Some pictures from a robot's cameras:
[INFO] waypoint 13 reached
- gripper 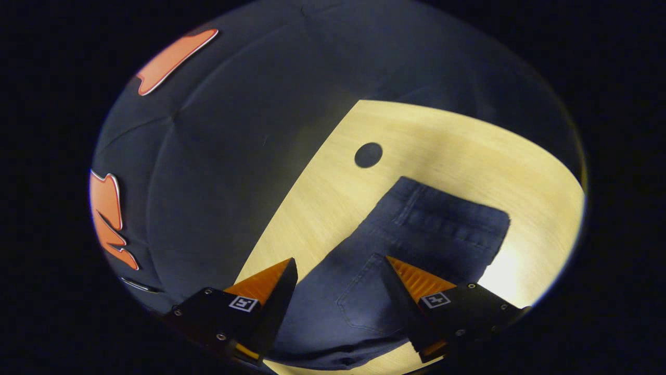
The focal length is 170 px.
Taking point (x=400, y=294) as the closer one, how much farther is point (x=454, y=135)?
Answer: 4.5 in
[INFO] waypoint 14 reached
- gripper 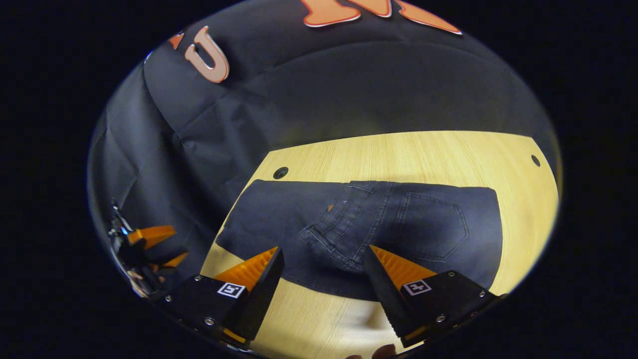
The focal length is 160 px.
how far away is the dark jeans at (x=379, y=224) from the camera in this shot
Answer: 8.7 in
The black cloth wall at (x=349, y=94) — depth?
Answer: 14.0 in
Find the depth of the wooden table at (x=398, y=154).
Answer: 14.7 in
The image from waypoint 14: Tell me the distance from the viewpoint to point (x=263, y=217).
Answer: 13.9 in
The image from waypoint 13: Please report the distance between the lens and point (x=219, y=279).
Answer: 15.7 in
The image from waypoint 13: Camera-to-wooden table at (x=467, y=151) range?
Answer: 6.9 in
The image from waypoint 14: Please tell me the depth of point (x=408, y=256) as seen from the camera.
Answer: 6.6 in
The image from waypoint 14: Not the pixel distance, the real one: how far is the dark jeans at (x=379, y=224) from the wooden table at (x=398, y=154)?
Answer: 9.7 in
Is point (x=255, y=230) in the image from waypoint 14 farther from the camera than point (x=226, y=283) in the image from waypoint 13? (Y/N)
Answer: N
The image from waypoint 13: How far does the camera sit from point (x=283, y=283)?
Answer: 4.1 in
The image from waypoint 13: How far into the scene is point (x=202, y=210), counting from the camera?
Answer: 10.6 in
